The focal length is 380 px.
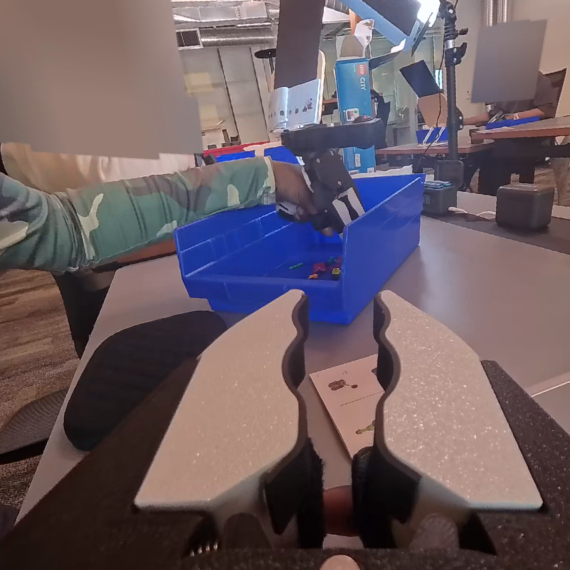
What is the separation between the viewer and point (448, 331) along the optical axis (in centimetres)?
9.9

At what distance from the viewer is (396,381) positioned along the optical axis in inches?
3.28

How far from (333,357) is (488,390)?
25.4 centimetres

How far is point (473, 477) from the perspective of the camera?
0.06m

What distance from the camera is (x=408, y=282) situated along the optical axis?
1.458 feet

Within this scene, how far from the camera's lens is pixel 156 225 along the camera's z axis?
0.49 m

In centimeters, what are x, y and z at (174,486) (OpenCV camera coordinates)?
(-1.9, 3.5, 6.6)

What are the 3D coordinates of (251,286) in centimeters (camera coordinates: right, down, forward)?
(-3.1, 0.4, 40.0)

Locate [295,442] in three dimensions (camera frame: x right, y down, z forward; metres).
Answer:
(0.002, 0.031, 0.072)

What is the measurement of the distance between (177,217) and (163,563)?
0.46m

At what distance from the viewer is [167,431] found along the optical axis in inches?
3.06

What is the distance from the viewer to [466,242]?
1.766ft

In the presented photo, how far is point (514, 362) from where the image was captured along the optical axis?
26.5 centimetres

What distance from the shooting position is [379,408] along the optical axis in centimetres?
7.6
